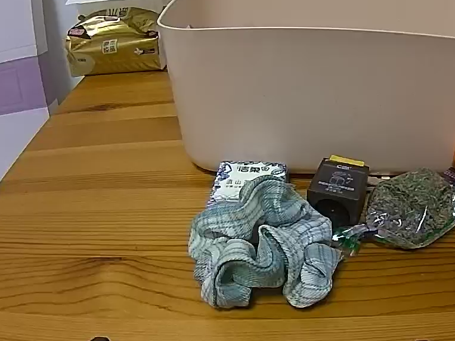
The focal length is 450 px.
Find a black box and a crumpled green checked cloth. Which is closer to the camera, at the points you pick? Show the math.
Black box: pixel (336, 193), depth ≈ 27.0 cm
Crumpled green checked cloth: pixel (262, 253), depth ≈ 22.7 cm
Comparison: 22.7 < 27.0
Answer: crumpled green checked cloth
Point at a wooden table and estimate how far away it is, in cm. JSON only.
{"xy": [120, 264], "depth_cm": 27.6}
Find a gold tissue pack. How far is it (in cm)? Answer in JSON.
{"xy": [113, 46], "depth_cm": 50.8}
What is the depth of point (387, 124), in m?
0.291
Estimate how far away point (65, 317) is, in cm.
24.4
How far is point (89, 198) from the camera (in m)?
0.332
